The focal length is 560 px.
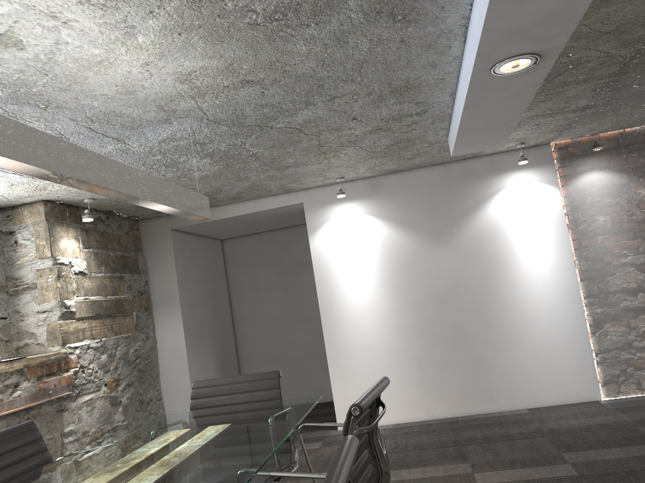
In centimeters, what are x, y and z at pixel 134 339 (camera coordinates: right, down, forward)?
(-162, 85, 483)

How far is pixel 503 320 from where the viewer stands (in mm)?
4681

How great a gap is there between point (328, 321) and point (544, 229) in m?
1.99

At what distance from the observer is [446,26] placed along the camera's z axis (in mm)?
2227

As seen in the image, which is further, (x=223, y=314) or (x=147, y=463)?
(x=223, y=314)

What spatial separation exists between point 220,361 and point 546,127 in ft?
12.8

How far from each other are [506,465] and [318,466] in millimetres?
1276

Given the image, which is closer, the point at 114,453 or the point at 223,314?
the point at 114,453

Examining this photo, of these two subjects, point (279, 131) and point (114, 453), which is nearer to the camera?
point (114, 453)

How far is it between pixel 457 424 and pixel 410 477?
117cm

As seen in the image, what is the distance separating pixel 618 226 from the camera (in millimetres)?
3496

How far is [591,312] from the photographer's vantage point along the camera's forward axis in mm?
4367

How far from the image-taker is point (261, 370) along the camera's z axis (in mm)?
6400

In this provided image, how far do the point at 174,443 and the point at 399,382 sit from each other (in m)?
3.00

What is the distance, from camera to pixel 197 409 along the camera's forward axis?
2.80 meters

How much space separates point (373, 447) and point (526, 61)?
67.3 inches

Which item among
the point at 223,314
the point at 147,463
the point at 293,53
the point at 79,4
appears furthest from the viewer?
the point at 223,314

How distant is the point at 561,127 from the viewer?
4218mm

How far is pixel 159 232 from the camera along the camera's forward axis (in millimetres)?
5272

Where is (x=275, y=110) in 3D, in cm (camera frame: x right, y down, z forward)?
(-24, -68, 289)

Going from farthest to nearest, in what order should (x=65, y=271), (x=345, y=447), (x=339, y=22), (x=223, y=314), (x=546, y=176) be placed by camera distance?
1. (x=223, y=314)
2. (x=546, y=176)
3. (x=65, y=271)
4. (x=339, y=22)
5. (x=345, y=447)

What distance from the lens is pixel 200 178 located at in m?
4.06

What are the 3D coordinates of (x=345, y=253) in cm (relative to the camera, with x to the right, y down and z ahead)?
(20, 11, 495)
